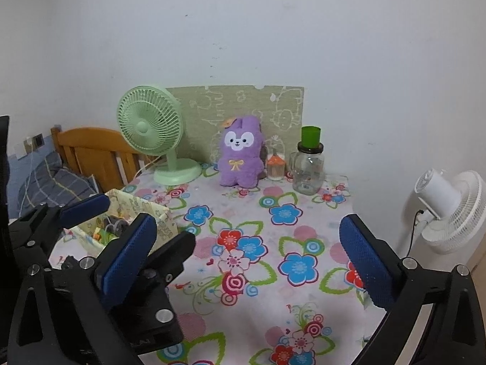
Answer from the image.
A crop window is centered on the green desk fan. To re-center it on the purple plush rabbit, which way should it slide, right or left? right
Tap the green desk fan on its left side, camera view. Does the green desk fan end up farther or closer, relative to the green lid? closer
